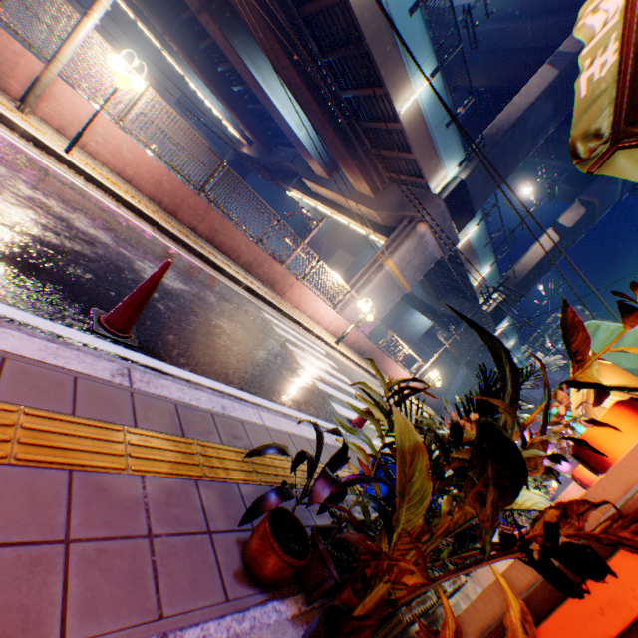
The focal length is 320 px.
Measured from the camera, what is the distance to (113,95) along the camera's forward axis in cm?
631

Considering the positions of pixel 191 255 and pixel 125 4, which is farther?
pixel 125 4

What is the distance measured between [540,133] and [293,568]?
24.3 meters

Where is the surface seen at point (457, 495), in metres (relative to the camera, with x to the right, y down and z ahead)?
(0.60, 0.76, 1.38)

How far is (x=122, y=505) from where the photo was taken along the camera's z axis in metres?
1.51

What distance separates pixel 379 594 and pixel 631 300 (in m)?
1.68

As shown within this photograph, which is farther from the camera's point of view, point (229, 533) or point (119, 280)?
point (119, 280)

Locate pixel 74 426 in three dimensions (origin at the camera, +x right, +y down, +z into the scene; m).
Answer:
(-1.27, 0.56, 1.66)

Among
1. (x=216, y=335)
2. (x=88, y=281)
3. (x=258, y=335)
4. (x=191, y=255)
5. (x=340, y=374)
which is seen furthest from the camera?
(x=340, y=374)

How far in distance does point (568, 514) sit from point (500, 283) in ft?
74.4

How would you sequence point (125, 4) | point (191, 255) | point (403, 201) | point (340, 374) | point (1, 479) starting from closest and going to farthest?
1. point (1, 479)
2. point (191, 255)
3. point (340, 374)
4. point (403, 201)
5. point (125, 4)

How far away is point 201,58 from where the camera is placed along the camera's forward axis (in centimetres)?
2517

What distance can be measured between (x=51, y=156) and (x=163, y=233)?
2.39 m

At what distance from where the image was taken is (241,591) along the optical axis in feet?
5.23

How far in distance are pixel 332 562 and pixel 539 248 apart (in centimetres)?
3259

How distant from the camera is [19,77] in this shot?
6.66 meters

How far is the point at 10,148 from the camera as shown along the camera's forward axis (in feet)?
16.4

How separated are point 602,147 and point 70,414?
340 cm

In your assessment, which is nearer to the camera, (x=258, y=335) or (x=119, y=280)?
(x=119, y=280)

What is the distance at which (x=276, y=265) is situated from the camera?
480 inches

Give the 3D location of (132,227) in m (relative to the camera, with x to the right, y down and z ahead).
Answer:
(-3.72, -1.82, 6.36)

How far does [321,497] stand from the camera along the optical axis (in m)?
1.40

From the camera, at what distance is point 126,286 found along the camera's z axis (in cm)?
399
